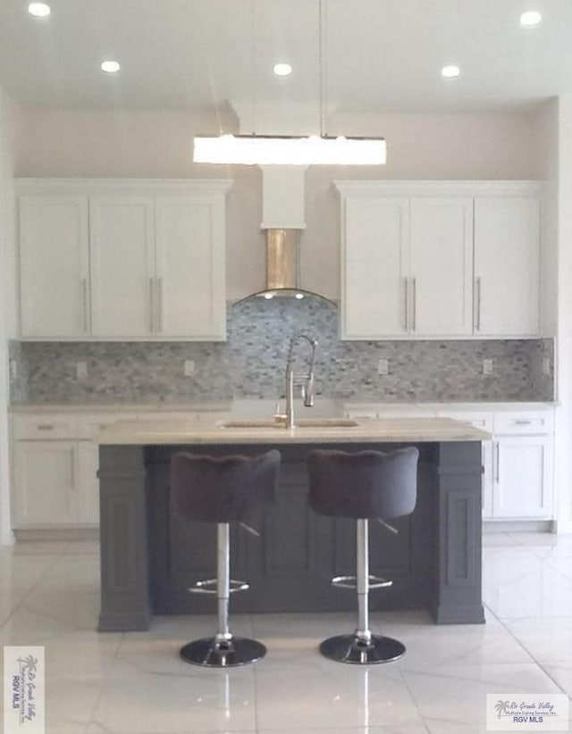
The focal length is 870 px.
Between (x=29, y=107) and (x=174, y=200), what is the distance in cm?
140

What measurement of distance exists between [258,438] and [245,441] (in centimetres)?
7

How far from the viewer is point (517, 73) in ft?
19.5

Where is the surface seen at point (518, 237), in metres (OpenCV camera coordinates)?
(1.78, -0.99, 6.64)

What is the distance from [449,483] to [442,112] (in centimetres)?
365

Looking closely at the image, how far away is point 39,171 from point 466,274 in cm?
340

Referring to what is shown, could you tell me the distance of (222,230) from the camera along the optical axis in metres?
6.55

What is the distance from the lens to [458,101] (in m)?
6.61

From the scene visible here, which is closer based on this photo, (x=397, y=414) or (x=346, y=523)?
(x=346, y=523)

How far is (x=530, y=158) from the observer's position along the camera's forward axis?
7.00m

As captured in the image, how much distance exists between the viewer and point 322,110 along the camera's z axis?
645 cm

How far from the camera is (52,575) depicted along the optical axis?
17.7 feet

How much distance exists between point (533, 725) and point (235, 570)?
1.76 meters

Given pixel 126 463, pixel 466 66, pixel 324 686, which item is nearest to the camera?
pixel 324 686

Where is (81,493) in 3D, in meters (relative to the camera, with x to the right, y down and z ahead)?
(-1.48, 0.92, 6.29)

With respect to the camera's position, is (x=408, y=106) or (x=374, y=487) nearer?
(x=374, y=487)

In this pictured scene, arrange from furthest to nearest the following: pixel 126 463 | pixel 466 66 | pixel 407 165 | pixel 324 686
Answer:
pixel 407 165 → pixel 466 66 → pixel 126 463 → pixel 324 686

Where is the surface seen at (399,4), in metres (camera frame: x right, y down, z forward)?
(0.62, -1.98, 4.75)

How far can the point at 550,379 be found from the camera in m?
6.57

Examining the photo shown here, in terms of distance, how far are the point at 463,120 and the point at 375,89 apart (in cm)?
103

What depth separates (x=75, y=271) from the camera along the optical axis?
6.49m

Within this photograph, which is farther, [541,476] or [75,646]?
[541,476]

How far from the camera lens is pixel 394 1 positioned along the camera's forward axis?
4.71 m
